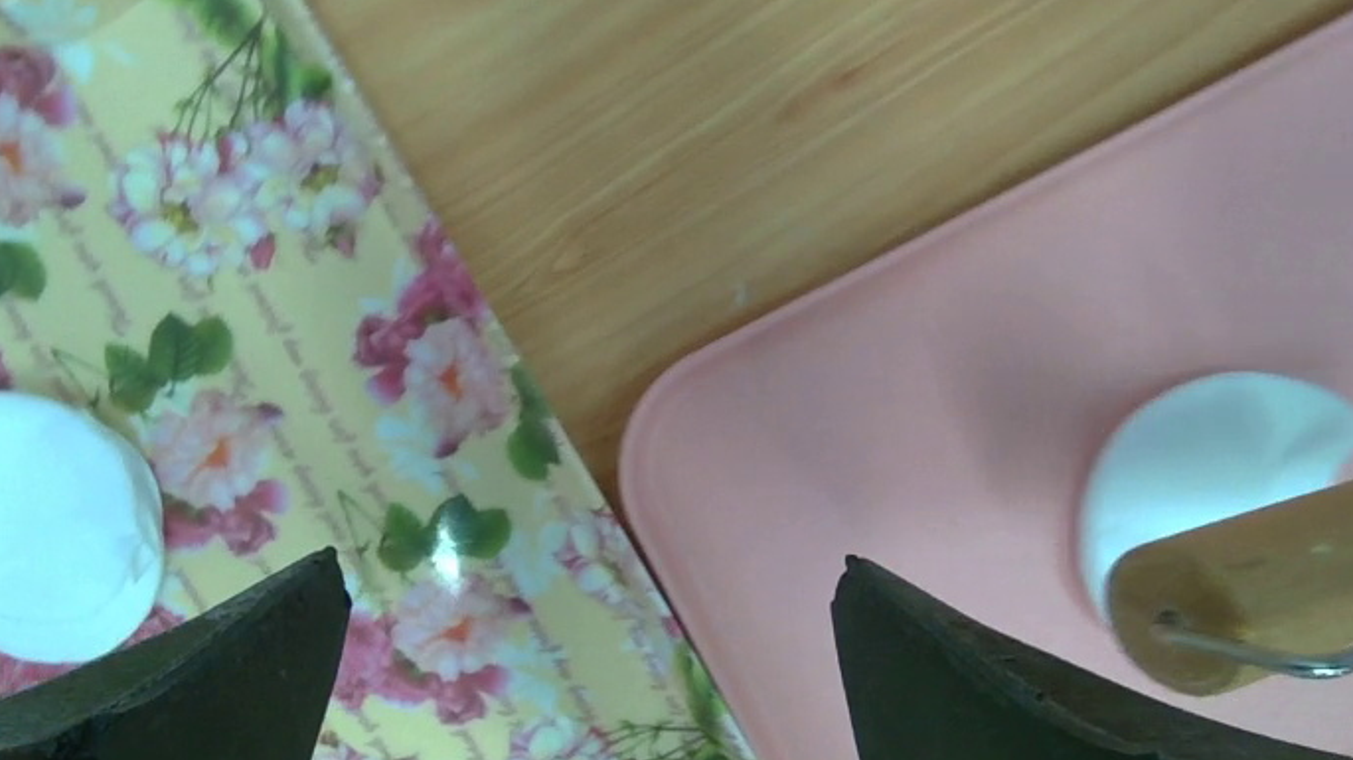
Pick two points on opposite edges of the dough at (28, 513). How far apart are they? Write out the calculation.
True size ≈ 7.3 cm
Edges: (28, 395), (28, 660)
Size in the image = 660 - 395 = 265 px
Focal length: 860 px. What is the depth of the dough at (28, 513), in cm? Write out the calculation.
Depth = focal length * true size / size in the image = 860 * 7.3 / 265 = 23.7 cm
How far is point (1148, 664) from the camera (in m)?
0.173
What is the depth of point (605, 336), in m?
0.238
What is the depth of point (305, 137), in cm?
22.4
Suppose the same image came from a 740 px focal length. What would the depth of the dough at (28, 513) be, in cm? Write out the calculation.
Depth = focal length * true size / size in the image = 740 * 7.3 / 265 = 20.4 cm
